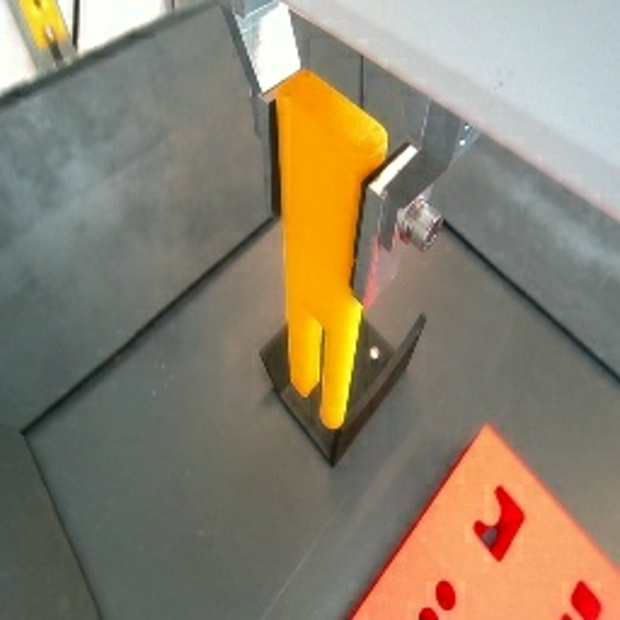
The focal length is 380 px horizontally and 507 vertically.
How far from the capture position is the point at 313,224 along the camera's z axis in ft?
0.453

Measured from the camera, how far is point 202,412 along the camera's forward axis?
38.9 cm

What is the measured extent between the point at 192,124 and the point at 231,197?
76 mm

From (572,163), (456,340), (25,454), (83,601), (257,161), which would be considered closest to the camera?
(572,163)

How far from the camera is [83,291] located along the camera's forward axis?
38.8 centimetres

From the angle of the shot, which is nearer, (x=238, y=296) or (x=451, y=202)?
(x=238, y=296)

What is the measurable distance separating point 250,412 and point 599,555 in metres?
0.308

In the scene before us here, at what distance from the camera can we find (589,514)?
356mm

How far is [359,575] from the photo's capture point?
32.9 cm

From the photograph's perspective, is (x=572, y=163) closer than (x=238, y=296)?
Yes

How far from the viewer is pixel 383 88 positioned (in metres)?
0.585

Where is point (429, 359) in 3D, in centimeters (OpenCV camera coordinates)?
(14.2, 3.9, 42.3)

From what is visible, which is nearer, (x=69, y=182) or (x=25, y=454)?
(x=25, y=454)

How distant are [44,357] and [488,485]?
1.385 ft

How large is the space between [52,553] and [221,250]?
278mm

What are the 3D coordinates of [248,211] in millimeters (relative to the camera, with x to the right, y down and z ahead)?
(-69, -96, 480)

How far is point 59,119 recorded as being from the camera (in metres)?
0.374

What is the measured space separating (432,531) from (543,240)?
0.309m

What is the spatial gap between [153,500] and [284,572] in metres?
0.131

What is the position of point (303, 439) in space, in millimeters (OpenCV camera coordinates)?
(1, 95, 380)

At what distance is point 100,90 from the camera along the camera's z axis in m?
0.391

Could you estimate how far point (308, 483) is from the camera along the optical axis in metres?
0.362

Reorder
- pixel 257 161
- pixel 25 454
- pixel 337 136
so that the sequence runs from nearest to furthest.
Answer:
pixel 337 136, pixel 25 454, pixel 257 161
